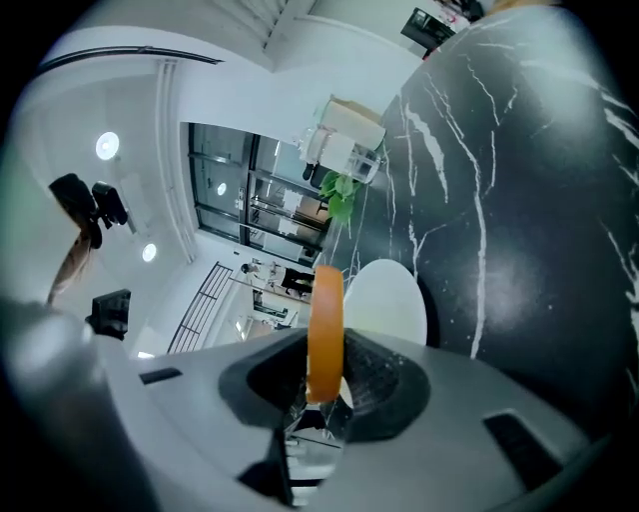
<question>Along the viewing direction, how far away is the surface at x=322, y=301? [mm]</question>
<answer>101 mm from the camera.</answer>
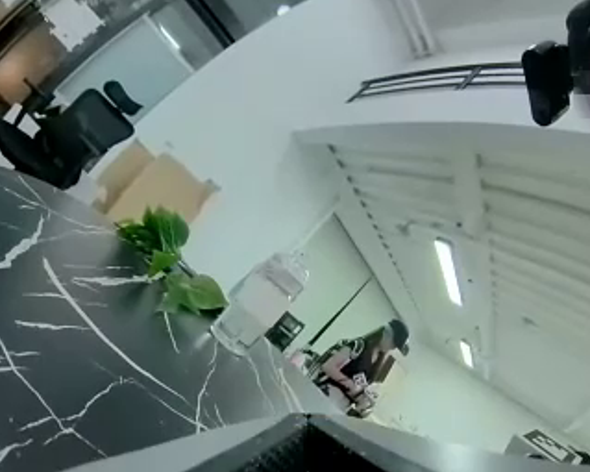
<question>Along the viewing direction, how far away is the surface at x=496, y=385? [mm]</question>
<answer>3971 mm from the camera.</answer>
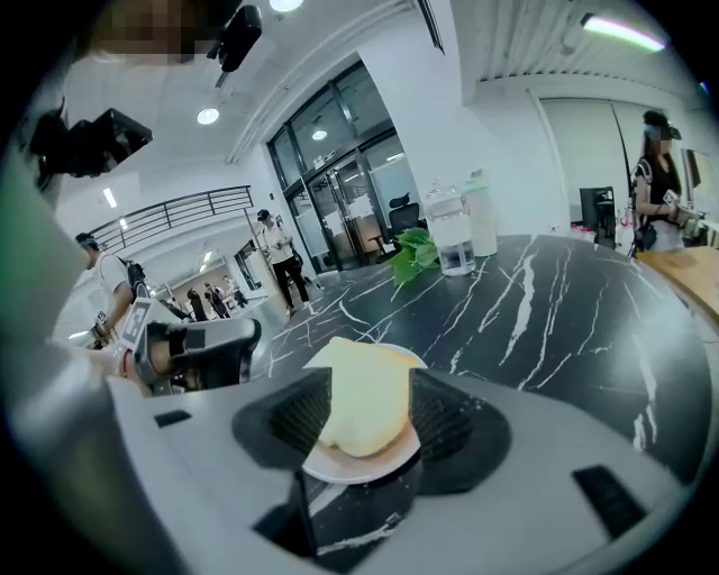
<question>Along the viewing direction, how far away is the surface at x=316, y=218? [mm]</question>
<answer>4136 mm from the camera.</answer>
